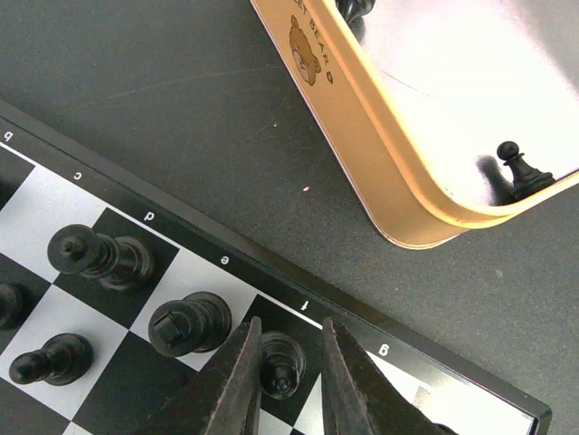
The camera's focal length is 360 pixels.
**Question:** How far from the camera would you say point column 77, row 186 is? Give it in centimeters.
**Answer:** 12.9

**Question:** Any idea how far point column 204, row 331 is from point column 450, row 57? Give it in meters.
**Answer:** 0.163

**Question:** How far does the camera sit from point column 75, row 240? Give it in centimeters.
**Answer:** 8.6

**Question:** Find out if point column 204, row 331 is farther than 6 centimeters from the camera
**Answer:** Yes

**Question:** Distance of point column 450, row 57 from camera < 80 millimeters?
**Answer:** No

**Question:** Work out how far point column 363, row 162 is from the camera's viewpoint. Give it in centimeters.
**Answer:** 12.9

